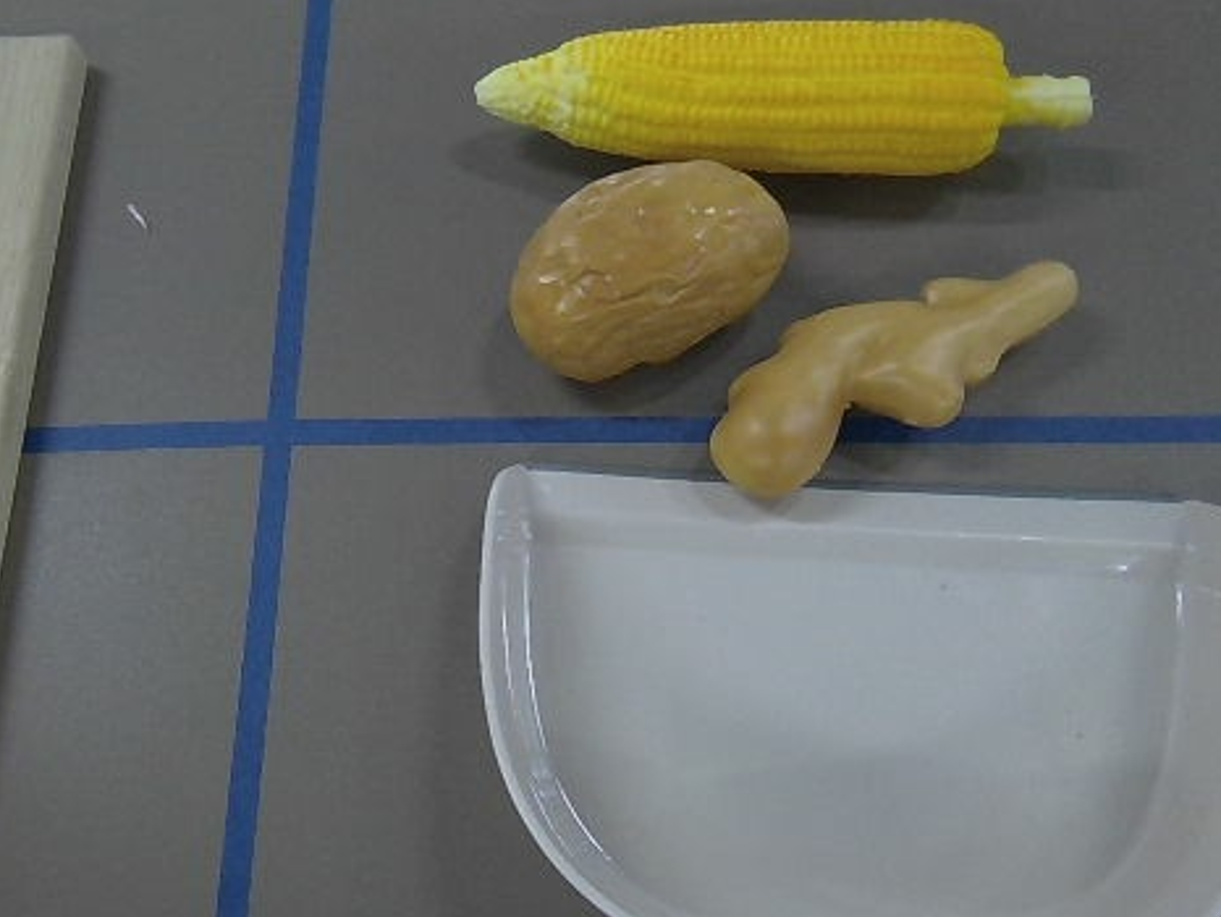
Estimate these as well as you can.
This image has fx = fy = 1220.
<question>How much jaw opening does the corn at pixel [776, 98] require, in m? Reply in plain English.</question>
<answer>Something like 0.048 m.</answer>
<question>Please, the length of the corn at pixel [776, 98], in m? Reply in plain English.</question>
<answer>Looks like 0.209 m.</answer>
